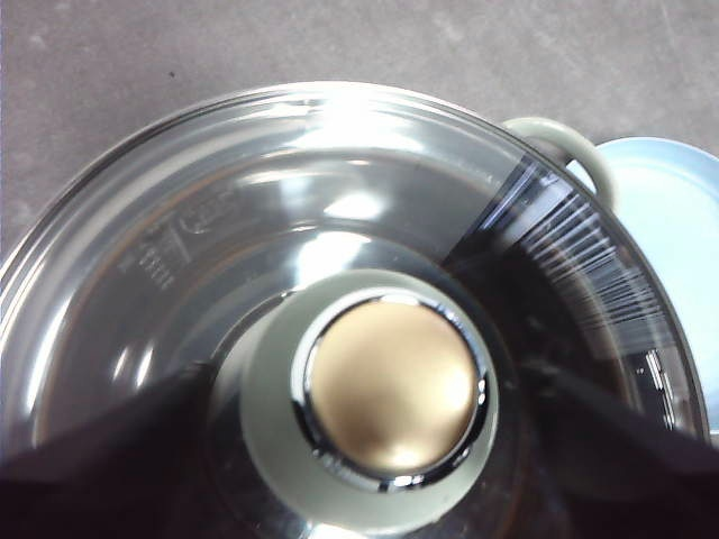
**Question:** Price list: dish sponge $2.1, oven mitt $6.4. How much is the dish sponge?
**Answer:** $2.1

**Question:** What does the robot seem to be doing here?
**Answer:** It seems to be reaching for the knob of a glass lid, perhaps to lift it or put it in place.

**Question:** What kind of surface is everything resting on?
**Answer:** Everything is on a plain grey surface with faint mottling.

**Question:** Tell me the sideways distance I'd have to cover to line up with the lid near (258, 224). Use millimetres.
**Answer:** left 42

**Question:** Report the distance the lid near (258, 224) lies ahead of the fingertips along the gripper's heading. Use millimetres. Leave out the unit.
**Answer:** 75

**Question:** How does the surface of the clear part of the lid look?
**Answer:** Smooth and shiny, with bright reflections

